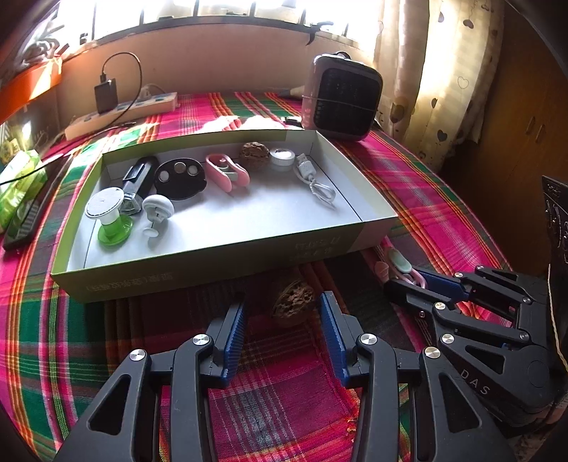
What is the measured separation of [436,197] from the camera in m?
0.272

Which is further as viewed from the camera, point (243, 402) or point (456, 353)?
point (243, 402)

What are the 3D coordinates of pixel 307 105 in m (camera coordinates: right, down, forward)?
(0.033, -0.184, 0.281)

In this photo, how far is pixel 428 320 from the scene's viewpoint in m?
0.106

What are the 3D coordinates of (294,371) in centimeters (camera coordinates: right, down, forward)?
(0.6, 7.7, 10.3)

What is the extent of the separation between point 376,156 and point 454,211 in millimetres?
152

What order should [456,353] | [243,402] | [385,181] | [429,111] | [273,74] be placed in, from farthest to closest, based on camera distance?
[429,111] > [273,74] > [385,181] > [243,402] > [456,353]

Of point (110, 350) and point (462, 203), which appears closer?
point (110, 350)

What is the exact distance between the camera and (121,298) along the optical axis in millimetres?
110

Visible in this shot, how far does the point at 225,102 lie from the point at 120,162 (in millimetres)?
296

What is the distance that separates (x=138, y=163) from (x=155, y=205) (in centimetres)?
7.7

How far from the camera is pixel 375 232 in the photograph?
0.508 feet

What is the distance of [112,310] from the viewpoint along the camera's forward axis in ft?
0.336

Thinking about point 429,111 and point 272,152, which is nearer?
point 272,152

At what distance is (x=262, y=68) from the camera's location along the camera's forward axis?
1.508 ft

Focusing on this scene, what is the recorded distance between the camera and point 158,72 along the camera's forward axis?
0.366m

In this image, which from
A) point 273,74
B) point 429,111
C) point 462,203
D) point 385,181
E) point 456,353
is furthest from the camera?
point 429,111

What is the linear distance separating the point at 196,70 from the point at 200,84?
0.135ft

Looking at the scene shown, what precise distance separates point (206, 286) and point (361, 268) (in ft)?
0.372

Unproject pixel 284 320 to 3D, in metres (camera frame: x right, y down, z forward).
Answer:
(0.000, 0.046, 0.108)

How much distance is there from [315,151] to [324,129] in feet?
0.270

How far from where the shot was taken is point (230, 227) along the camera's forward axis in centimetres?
16.3

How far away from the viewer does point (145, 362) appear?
58mm
